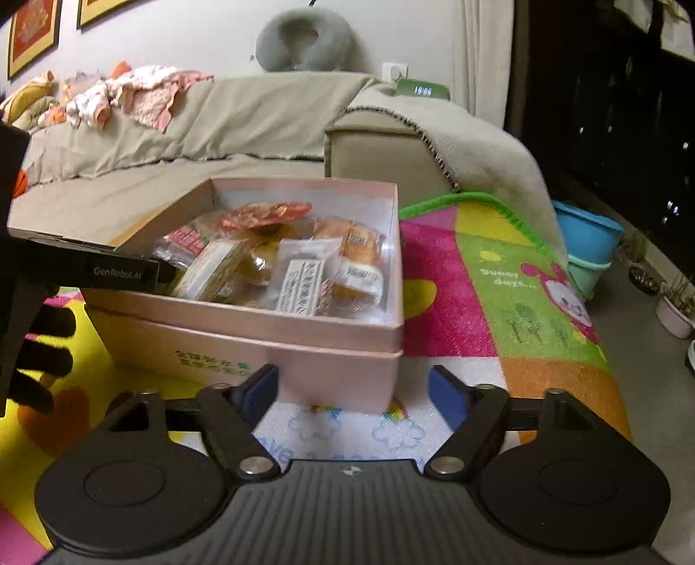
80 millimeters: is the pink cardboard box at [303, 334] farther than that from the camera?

Yes.

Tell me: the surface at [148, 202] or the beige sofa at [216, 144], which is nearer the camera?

The surface at [148, 202].

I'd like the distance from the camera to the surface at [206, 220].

266 millimeters.

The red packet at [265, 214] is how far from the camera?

251 millimeters.

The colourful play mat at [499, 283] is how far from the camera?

287 millimeters.

